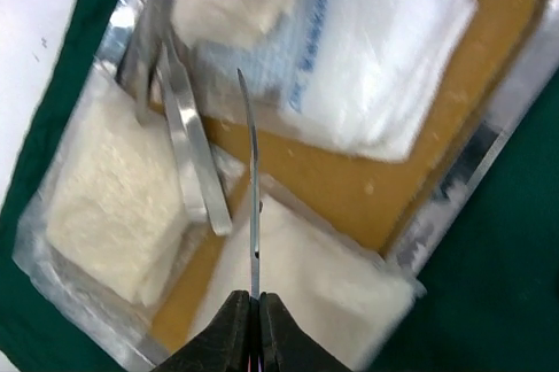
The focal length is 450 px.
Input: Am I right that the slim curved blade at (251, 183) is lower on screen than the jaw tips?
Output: no
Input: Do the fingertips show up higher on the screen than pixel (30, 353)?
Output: yes
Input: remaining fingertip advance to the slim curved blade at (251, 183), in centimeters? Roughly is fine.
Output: approx. 7 cm
